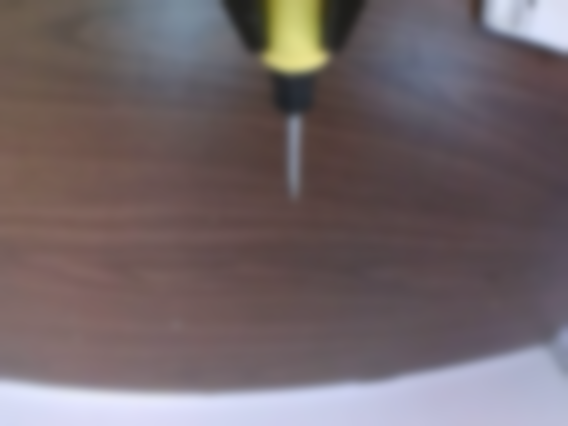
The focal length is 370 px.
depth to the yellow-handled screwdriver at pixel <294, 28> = 0.078 m
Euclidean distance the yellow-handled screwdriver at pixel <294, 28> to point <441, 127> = 0.207 m
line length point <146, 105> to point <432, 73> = 0.186 m
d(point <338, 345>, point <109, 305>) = 0.264 m
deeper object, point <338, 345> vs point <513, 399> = point <513, 399>
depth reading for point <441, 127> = 0.250 m
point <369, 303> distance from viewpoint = 0.369 m
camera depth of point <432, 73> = 0.222 m
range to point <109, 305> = 0.306 m
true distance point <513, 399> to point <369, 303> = 0.466 m
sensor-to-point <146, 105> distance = 0.205 m
